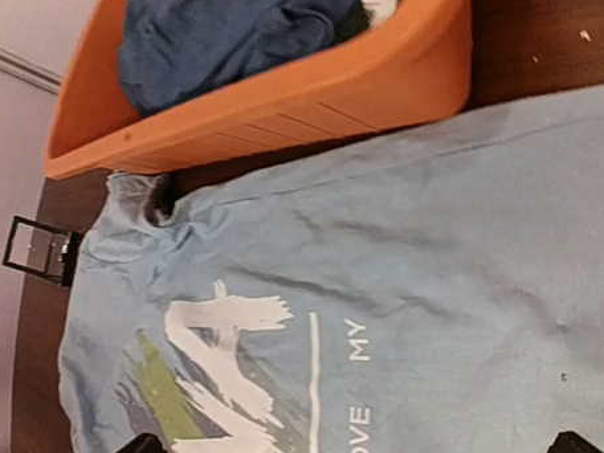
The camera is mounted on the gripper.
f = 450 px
Input: Checking: how far is pixel (x=94, y=182) from my camera right now (centimeters)?
Output: 52.1 cm
Input: Has pixel (x=41, y=178) got more than 100 cm of space between it and the camera? Yes or no?
Output: no
Input: Which would the camera see as farther away: pixel (x=41, y=204) or pixel (x=408, y=152)?
Output: pixel (x=41, y=204)
Input: the camera and pixel (x=398, y=445) more than 50 cm apart? Yes or no?
Output: no
Input: Distance from pixel (x=408, y=152) to pixel (x=27, y=182) (centimeters)?
Output: 71.9 cm
Input: For the log: distance between pixel (x=41, y=204) and pixel (x=398, y=445) (centimeters)?
Output: 67.7 cm
Input: please estimate depth for pixel (x=40, y=20)
(Unit: centimeters)
Output: 56.6 cm
Input: how far pixel (x=94, y=182) from pixel (x=41, y=178)
(Unit: centimeters)
Output: 29.6 cm
